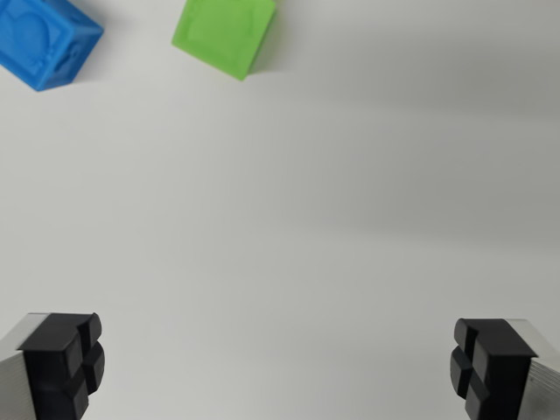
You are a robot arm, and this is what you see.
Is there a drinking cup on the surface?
No
Could you estimate how far the green plastic cube seen at 223,35 is from the camera? Measure in centimetres. Don't use digits.
thirty centimetres
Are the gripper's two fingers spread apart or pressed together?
Spread apart
Estimate the camera's range to pixel 538,261. Measure in centimetres. Don't use digits.
forty-two centimetres
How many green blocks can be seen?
One
